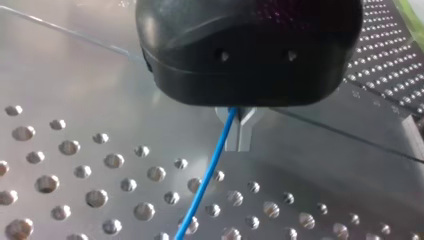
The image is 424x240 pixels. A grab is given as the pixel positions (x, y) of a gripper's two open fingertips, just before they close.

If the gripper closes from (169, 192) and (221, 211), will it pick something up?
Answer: Yes

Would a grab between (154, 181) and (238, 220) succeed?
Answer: Yes

